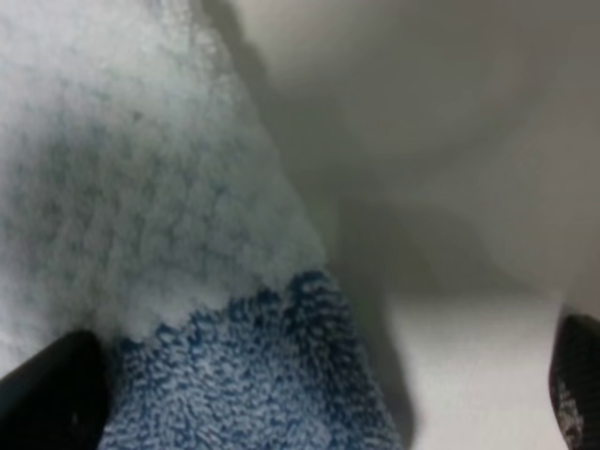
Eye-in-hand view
Input: Is point (276, 322) nearer than 6.5 centimetres to the camera or not?
Output: no
Input: How far apart, point to point, are point (365, 33) and point (276, 322)? (in centimeters) Answer in a sentence.
Output: The real-world distance between point (365, 33) and point (276, 322) is approximately 5.7 centimetres.
Input: I need the depth offset of point (451, 429) relative to point (365, 33), please. (in centimeters) Answer in a sentence.
Output: How much farther point (451, 429) is than point (365, 33) from the camera: 2.3 centimetres.
